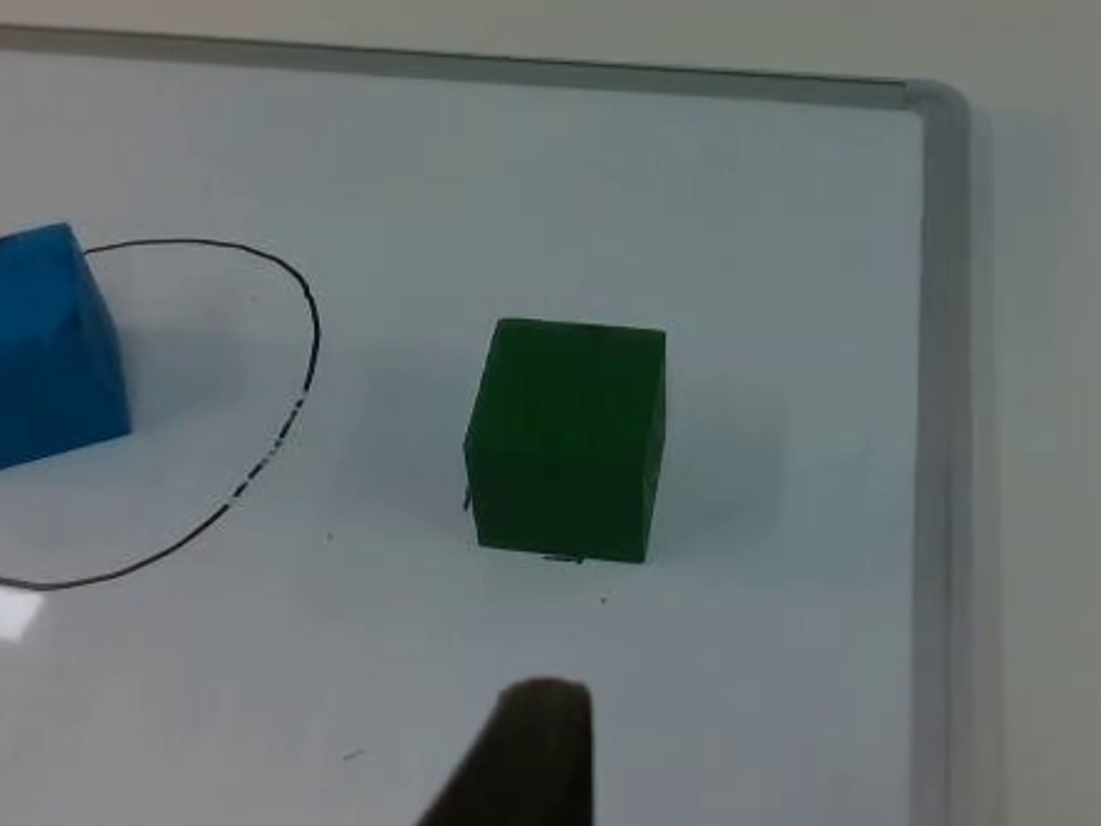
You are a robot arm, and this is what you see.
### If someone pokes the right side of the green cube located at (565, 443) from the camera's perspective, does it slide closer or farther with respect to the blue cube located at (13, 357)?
Closer.

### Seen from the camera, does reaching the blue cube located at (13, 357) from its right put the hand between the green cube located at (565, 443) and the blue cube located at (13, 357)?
Yes.

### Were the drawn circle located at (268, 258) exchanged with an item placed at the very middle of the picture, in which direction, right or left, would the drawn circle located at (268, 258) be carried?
Right.

